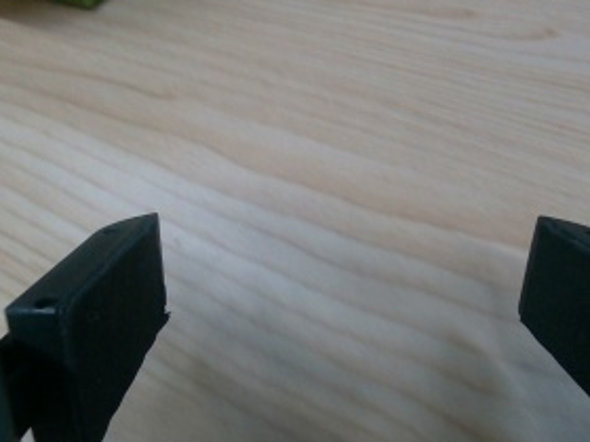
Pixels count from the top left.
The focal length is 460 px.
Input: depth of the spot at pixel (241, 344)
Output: ~11.2 centimetres
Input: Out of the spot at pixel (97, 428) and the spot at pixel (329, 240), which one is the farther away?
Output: The spot at pixel (329, 240)
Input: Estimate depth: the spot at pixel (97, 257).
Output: ~7.2 centimetres
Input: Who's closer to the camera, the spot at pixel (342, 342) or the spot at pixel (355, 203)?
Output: The spot at pixel (342, 342)
